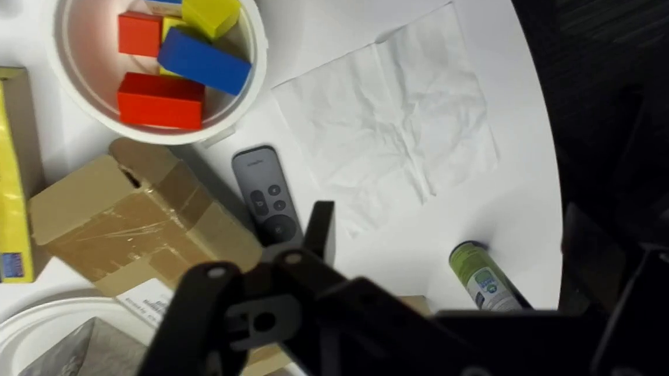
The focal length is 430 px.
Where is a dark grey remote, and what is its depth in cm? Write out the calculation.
Pixel: (257, 167)
Opposite edges: (247, 204), (289, 190)
Span in the image = √((289 − 247)² + (204 − 190)²) = 44 px
Physical span ≈ 4.7 cm
Distance from the camera = focal length × physical span / span in the image = 430 × 4.7 / 44 = 45.9 cm
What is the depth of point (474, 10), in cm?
43.5
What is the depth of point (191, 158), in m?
0.427
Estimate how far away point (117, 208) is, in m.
0.358
